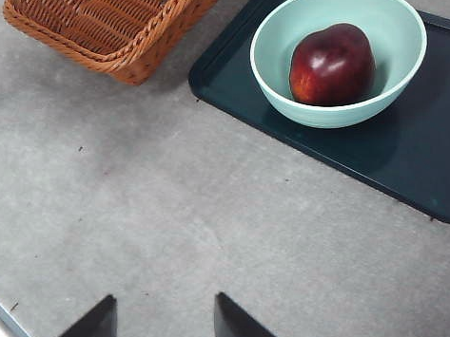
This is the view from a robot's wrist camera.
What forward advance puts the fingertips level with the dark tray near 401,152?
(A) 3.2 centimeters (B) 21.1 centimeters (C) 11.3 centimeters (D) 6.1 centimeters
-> B
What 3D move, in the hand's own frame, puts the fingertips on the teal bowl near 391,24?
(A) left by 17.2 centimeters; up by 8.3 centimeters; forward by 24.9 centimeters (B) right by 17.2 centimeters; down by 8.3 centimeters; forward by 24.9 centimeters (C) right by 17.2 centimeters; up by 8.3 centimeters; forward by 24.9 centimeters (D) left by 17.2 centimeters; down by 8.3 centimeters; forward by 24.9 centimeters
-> C
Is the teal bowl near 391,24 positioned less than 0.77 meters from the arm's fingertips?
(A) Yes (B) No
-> A
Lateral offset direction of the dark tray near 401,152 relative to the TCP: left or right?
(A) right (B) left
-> A
